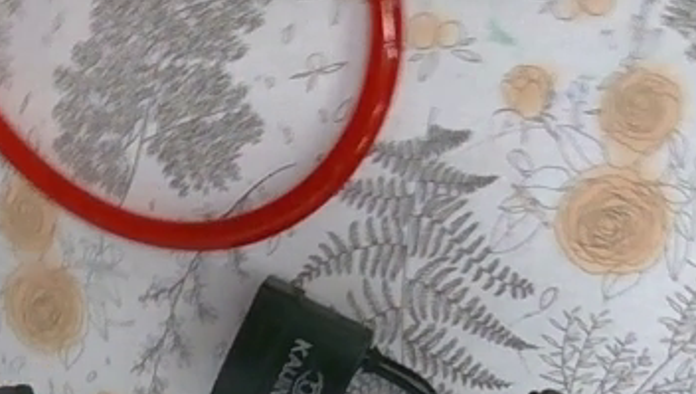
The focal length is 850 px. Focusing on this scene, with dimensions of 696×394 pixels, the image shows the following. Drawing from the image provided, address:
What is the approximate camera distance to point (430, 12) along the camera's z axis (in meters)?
0.323

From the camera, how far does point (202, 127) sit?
34.2cm

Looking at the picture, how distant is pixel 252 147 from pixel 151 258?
64 millimetres

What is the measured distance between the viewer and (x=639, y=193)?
1.041ft

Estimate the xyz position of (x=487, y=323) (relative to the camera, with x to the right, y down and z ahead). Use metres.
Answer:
(0.054, 0.050, 0.331)

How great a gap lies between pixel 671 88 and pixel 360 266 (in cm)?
12.9

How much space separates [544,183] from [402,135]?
0.183ft

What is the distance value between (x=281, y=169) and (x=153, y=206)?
0.057 meters

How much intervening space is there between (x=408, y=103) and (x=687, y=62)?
9.8 centimetres

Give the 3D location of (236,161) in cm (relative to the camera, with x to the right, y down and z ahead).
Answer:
(-4.5, -1.4, 34.1)

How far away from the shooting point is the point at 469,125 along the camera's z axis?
325mm

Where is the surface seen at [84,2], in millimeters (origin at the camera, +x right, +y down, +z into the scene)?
(-107, -77, 345)

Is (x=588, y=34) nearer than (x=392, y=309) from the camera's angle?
Yes

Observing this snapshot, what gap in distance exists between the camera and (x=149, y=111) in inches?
13.61

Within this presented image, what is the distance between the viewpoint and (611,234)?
1.052 ft

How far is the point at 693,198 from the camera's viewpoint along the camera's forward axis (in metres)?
0.315

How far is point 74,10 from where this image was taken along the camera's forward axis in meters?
0.346

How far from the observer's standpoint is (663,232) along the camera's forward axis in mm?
317

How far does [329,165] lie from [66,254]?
12.4 cm

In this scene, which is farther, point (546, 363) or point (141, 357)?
point (141, 357)

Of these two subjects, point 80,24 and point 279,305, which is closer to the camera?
point 279,305
